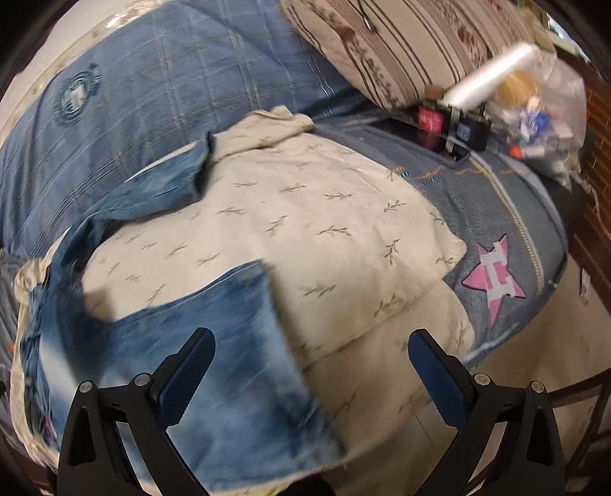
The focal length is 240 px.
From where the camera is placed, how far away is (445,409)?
0.062 metres

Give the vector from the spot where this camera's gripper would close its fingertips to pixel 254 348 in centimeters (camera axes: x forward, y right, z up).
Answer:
(1.5, -3.8, -2.4)

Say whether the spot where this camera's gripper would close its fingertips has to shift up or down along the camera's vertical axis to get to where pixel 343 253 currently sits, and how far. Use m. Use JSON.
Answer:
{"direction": "up", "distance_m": 0.040}

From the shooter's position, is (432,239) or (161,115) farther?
(161,115)

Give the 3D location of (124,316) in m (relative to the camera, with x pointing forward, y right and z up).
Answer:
(0.182, -0.194, -0.062)

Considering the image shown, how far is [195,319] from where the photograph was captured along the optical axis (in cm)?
16.3

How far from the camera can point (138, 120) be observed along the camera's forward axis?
0.988 feet

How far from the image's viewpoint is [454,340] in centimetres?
15.7

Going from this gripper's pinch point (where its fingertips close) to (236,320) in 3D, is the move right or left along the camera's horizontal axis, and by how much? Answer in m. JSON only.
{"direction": "left", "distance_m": 0.052}

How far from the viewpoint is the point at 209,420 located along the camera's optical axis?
128 mm

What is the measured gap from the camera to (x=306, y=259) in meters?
0.194

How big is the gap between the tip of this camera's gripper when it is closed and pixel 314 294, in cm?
4.9

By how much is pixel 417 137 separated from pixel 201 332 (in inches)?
14.56

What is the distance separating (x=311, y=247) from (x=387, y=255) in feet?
0.214

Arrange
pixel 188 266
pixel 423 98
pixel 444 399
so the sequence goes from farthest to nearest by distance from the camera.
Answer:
pixel 423 98 → pixel 188 266 → pixel 444 399

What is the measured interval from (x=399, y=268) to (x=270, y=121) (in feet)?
1.053

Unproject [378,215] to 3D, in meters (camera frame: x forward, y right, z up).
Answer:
(0.212, 0.066, 0.040)

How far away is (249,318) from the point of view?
152mm

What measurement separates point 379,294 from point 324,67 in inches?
18.04

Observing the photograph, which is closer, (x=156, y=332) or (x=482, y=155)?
(x=156, y=332)

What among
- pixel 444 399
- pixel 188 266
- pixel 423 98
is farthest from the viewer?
pixel 423 98

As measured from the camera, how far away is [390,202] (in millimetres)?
219

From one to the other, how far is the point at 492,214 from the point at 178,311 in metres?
0.344

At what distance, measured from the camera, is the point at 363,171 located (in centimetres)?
25.2

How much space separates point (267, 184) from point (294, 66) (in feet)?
1.015

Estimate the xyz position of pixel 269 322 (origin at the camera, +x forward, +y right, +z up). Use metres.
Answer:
(0.146, -0.026, -0.042)
